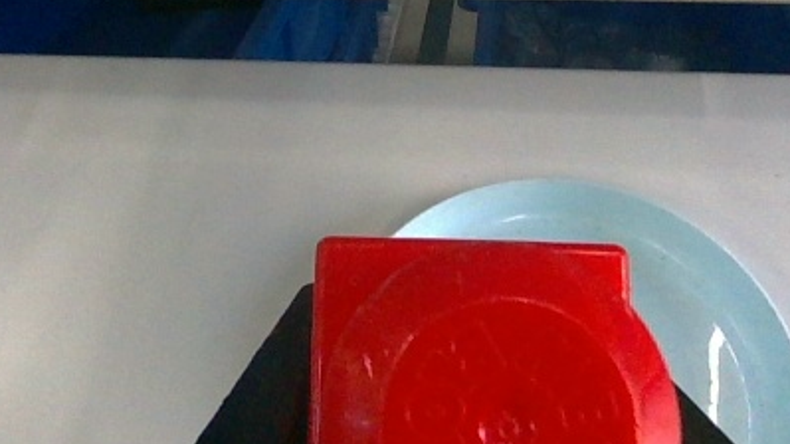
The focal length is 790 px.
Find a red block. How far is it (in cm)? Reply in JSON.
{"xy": [495, 431], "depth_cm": 6.3}
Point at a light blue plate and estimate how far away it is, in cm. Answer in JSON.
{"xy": [723, 337], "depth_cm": 32.7}
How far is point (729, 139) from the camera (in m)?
0.402
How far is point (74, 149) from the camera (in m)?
0.438
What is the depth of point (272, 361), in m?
0.081
